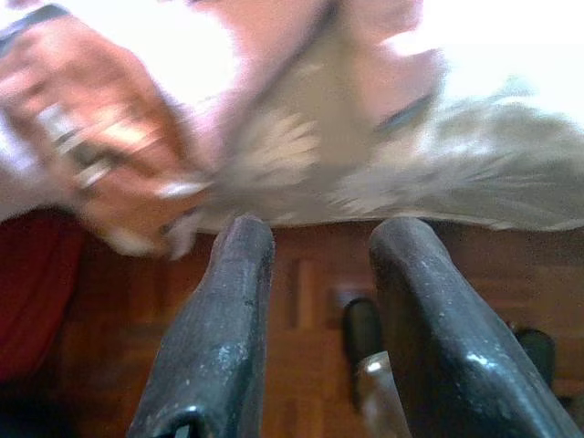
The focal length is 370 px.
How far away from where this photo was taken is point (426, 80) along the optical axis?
248mm

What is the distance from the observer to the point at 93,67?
0.232m

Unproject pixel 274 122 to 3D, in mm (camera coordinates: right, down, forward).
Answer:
(-16, -68, 258)

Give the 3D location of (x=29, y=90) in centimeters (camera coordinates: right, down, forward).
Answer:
(-17.6, -8.5, 23.9)

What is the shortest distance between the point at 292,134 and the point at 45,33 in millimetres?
176

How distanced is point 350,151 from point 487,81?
0.333 feet

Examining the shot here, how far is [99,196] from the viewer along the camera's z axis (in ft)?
0.806

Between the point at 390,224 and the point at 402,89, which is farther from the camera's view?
the point at 402,89

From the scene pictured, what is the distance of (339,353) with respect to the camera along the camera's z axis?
65.3 cm

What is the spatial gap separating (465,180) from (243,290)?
10.51 inches

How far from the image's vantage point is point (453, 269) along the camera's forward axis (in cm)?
7.2

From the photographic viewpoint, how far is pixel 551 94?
242 mm

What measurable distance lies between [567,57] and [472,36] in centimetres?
6.2

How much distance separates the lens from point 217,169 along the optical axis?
261 millimetres

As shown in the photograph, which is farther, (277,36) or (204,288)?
(277,36)

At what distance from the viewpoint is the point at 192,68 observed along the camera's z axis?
23.2 cm

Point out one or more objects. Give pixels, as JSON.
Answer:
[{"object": "wooden floor", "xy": [310, 291]}]

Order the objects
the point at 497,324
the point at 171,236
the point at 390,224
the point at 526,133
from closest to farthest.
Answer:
the point at 497,324 → the point at 390,224 → the point at 526,133 → the point at 171,236
